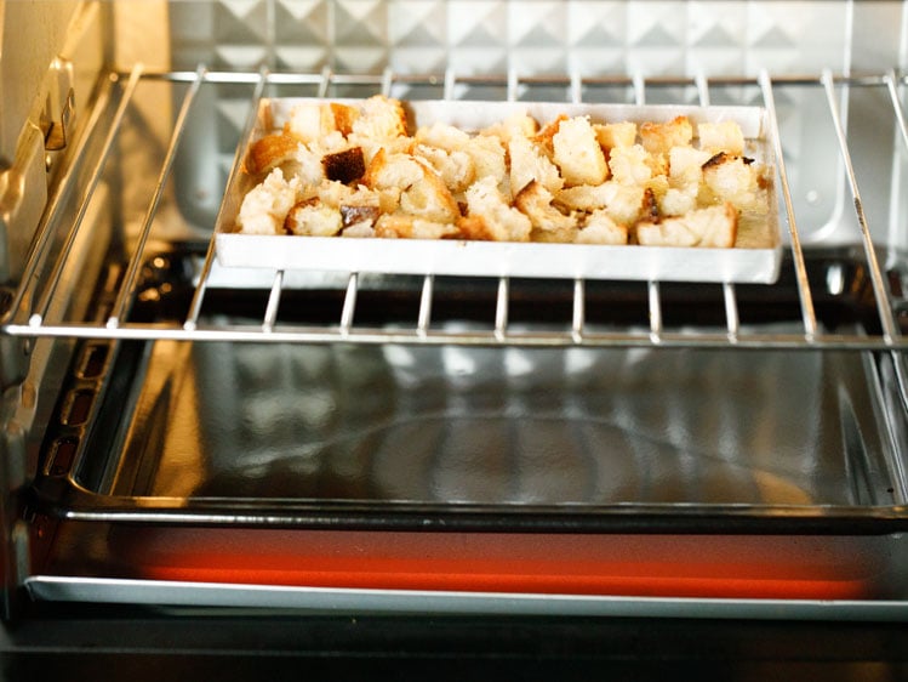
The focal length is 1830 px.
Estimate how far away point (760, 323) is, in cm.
88.6
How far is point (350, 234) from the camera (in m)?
0.73
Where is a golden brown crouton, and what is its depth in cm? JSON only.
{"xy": [497, 212], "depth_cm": 73.5}
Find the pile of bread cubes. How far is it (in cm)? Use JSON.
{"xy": [502, 180], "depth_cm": 78.4}
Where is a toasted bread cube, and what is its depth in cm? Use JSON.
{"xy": [692, 228], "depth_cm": 71.9}
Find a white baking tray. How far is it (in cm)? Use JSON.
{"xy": [510, 254], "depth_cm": 72.0}
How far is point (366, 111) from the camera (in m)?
0.81
